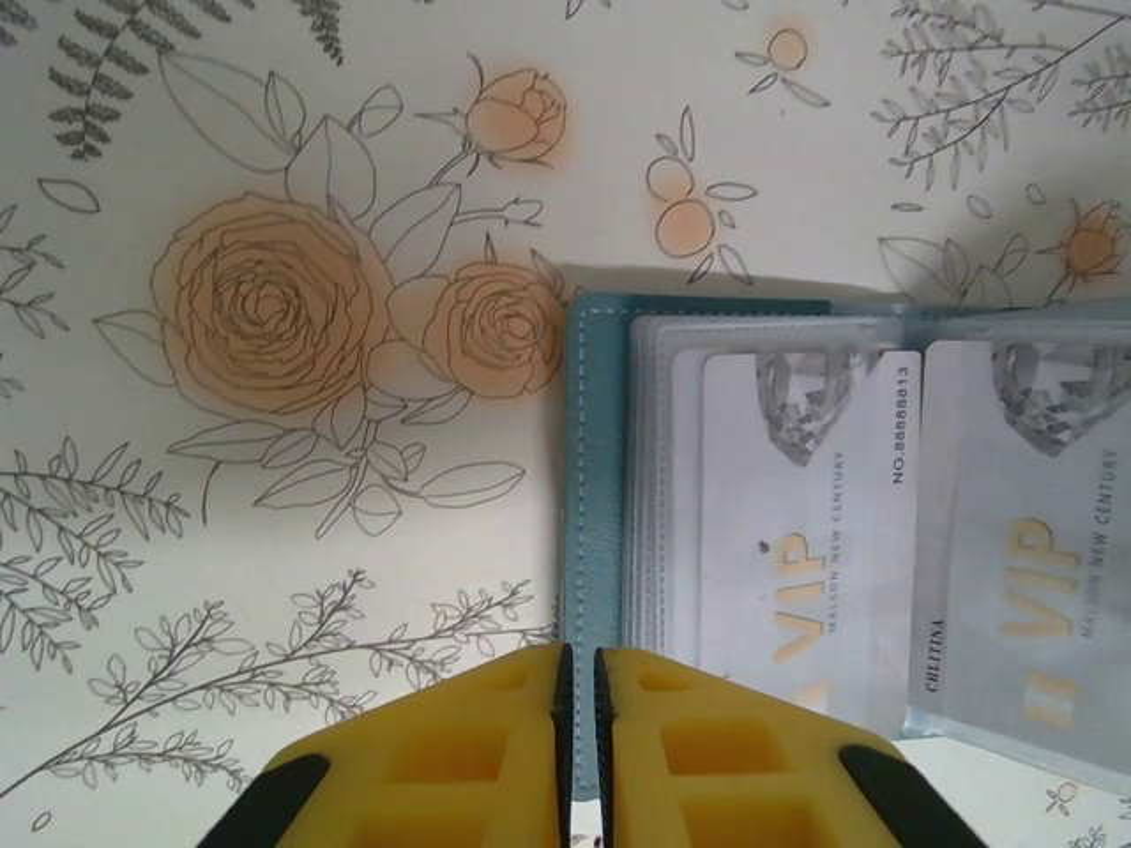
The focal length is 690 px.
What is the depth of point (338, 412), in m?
0.13
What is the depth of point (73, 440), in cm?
11.9
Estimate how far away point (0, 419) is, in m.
0.12
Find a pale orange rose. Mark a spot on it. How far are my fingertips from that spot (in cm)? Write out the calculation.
Where the fingertips would meet: at (584, 676), depth: about 9.4 cm
Pale orange rose: at (273, 290), depth: about 12.3 cm
Ahead = object depth - fingertip depth = 12.3 - 9.4 = 2.9 cm
Right of the fingertips: about -5.5 cm
Down from the fingertips: about -5.9 cm
Total distance = sqrt(ahead^2 + right^2 + down^2) = sqrt(2.9^2 + (-5.5)^2 + (-5.9)^2) = 8.6 cm
